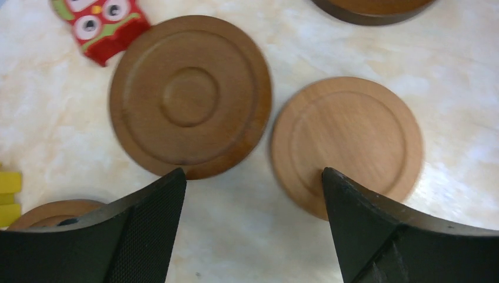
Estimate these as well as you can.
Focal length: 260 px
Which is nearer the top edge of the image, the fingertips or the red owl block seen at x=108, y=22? The red owl block seen at x=108, y=22
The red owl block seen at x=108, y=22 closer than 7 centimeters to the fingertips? No
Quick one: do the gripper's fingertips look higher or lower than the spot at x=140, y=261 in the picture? Higher
